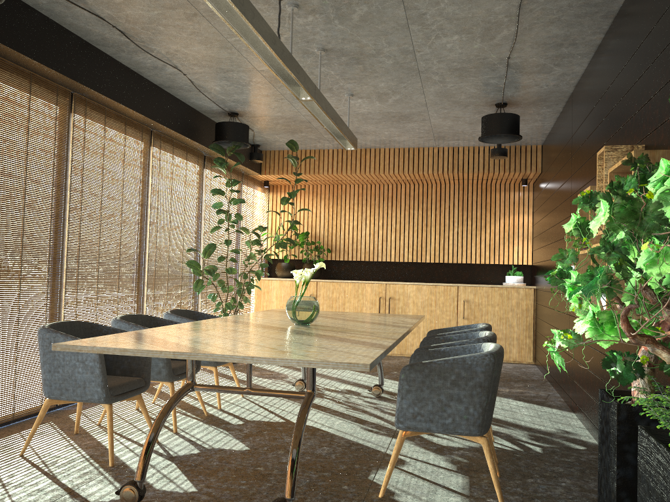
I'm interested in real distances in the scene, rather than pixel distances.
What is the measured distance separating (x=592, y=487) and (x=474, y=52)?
382 centimetres

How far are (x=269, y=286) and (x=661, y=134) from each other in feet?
25.7

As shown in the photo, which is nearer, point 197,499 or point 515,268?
point 197,499

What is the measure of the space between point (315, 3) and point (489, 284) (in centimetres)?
693

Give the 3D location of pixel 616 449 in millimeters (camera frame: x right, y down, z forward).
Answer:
(1116, 789, 2305)

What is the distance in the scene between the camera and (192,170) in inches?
319

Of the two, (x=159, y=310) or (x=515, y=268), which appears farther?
(x=515, y=268)

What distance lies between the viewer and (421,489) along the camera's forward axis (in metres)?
3.74

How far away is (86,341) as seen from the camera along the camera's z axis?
342 centimetres

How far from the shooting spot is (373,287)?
10.1m

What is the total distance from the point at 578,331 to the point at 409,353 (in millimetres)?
8073

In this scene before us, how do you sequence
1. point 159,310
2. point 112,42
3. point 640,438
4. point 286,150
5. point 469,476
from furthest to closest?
1. point 286,150
2. point 159,310
3. point 112,42
4. point 469,476
5. point 640,438

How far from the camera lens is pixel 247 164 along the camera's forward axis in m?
9.50

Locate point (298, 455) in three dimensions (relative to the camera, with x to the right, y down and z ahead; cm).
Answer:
(-20, 114, 323)

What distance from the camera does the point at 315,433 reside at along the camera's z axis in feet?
16.3

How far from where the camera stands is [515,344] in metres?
9.54

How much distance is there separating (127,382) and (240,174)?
19.5 feet

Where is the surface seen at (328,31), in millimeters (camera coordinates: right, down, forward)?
(-54, -1924, 5086)

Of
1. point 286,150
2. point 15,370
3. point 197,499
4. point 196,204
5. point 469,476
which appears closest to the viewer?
point 197,499

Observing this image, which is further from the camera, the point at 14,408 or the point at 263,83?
the point at 263,83

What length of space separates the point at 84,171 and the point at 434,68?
370 centimetres

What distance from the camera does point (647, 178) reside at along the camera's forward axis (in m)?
1.83

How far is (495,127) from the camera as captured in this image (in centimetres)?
684
